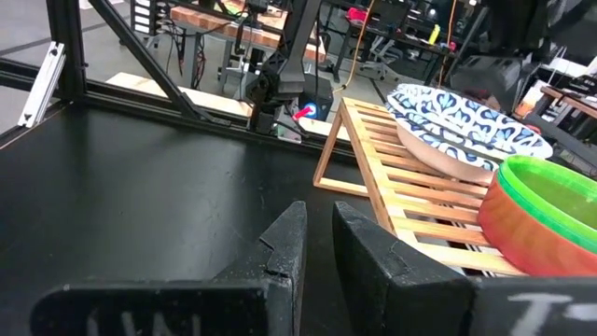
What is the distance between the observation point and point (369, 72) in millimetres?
4318

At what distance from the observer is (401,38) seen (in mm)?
3488

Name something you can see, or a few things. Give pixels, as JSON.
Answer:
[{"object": "green bowl", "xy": [551, 202]}]

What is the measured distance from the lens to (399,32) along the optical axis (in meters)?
3.476

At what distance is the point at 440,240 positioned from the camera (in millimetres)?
255

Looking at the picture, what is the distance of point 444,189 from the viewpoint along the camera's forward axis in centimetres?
31.8

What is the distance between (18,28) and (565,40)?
12.483 feet

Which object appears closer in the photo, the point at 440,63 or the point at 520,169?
the point at 520,169

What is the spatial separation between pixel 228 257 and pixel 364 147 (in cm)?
21.2

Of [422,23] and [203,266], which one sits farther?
[422,23]

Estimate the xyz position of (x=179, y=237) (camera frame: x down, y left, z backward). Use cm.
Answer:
(8.7, 14.7, -38.3)

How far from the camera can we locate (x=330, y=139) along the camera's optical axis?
513mm

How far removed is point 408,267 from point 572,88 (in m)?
4.073

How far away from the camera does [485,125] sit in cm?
33.6

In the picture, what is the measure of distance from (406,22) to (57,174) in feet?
12.525

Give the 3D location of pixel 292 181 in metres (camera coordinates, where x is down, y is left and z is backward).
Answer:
(0.023, 0.007, -0.551)

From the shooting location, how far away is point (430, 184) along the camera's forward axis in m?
0.316

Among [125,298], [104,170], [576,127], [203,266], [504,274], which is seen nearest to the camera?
[125,298]
